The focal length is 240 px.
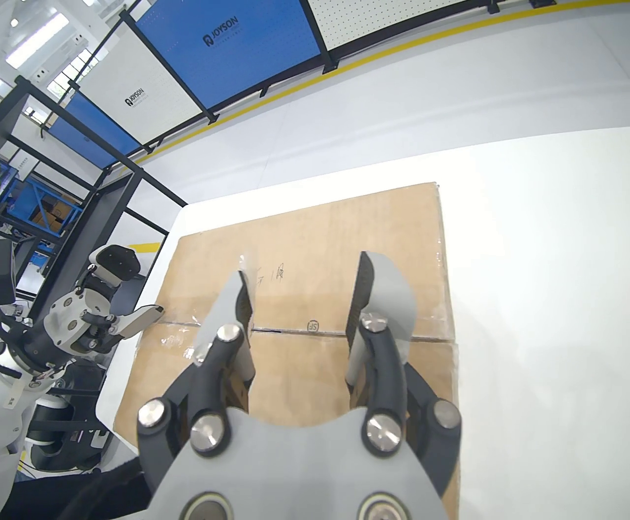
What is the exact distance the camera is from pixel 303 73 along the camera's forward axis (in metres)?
2.164

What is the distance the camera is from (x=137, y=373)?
248mm

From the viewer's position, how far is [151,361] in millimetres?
245

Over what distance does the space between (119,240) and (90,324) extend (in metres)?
2.791

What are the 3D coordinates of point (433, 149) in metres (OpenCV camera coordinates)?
(0.626, -0.575, 1.145)

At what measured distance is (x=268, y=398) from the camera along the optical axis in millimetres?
170

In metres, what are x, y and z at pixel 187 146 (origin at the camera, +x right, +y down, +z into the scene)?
(-1.430, -1.396, 2.724)

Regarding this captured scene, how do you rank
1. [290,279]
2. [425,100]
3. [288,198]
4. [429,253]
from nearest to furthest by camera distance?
[429,253] < [290,279] < [288,198] < [425,100]

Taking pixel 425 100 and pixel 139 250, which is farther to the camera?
pixel 139 250

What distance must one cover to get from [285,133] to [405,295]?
2.067 meters

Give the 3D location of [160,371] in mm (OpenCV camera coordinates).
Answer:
(-145, 104, 233)

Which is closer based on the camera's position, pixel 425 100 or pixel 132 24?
pixel 425 100

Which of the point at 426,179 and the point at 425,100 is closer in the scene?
the point at 426,179

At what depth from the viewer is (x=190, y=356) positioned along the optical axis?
0.223 m

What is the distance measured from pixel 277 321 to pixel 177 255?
0.632ft

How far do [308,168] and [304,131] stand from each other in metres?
0.427

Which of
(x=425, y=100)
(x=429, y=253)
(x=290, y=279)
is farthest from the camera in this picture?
(x=425, y=100)

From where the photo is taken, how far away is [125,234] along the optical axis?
241.4 centimetres

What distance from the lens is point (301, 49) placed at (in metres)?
1.924

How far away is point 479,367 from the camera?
248mm

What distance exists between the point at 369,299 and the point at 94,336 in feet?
1.027

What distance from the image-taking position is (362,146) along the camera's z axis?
139.1cm

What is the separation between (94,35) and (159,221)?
2.369 m
